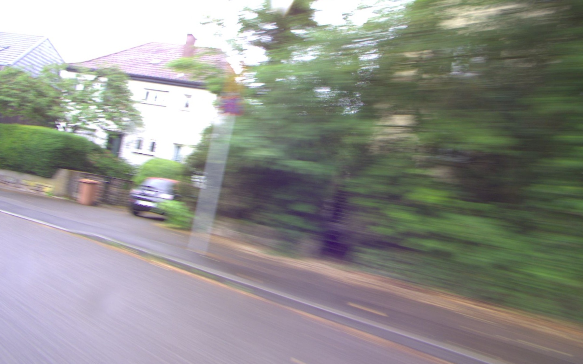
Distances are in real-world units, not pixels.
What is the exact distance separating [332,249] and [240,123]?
14.0 feet

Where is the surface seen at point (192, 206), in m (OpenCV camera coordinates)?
(-2.95, 0.72, 9.58)

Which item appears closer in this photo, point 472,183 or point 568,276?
point 568,276

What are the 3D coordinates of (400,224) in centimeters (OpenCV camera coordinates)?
(237, 89, 697)

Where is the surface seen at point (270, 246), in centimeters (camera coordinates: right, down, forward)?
(-53, 158, 807)

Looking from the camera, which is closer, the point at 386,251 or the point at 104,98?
the point at 386,251

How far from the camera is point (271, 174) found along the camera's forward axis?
8191 millimetres

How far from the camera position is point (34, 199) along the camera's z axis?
11.5 meters

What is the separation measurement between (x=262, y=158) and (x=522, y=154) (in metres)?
5.56

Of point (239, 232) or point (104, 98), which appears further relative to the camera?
point (104, 98)

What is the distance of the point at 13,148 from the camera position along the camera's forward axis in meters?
12.8

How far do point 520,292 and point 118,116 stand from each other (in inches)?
665

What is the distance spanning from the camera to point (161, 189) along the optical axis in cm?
1119

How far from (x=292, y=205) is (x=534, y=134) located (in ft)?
17.7

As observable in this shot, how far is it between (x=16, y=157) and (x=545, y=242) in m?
17.1

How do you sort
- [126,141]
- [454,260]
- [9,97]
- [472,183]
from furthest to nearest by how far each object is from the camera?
[126,141] → [9,97] → [472,183] → [454,260]

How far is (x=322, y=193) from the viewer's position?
9.96 m

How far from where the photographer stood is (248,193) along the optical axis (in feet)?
27.5

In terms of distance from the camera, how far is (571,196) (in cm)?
524

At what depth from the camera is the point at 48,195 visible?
12.6m

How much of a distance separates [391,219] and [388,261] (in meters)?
0.86

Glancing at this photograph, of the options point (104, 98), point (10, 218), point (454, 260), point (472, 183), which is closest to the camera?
point (454, 260)

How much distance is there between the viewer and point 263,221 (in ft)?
26.8
